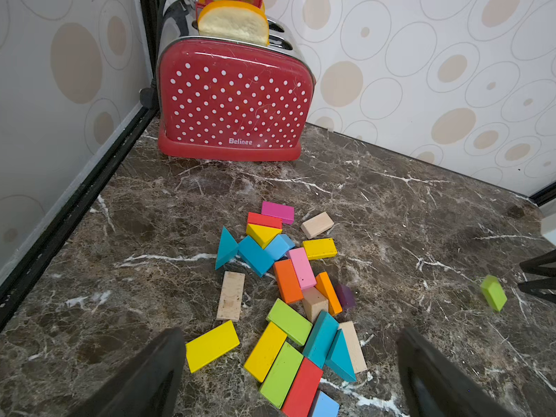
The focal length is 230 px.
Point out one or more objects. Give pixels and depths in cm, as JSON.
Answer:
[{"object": "yellow brick", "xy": [212, 345], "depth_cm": 28.8}, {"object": "marble", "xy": [258, 291], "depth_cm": 35.2}]

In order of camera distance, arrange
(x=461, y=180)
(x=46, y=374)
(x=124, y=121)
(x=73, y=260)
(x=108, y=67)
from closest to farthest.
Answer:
(x=46, y=374) < (x=73, y=260) < (x=108, y=67) < (x=124, y=121) < (x=461, y=180)

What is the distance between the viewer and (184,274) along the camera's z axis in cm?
33.9

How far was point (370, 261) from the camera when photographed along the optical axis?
0.430m

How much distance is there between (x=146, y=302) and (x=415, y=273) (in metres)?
0.455

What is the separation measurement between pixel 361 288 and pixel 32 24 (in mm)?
568

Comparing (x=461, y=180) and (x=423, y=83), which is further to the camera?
(x=461, y=180)

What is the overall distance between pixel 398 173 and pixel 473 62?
271 mm

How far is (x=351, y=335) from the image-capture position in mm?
335

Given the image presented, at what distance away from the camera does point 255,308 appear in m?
0.337

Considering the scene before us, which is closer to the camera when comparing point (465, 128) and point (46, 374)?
point (46, 374)

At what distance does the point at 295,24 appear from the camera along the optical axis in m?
0.502

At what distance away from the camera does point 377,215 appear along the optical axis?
1.630ft

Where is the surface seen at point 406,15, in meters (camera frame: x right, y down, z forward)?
(0.263, -0.368, 0.462)

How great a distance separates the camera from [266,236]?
0.371 metres

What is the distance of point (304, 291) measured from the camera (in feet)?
1.182

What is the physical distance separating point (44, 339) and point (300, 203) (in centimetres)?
38.8

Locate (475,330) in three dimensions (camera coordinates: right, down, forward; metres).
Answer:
(0.355, 0.205, 0.401)
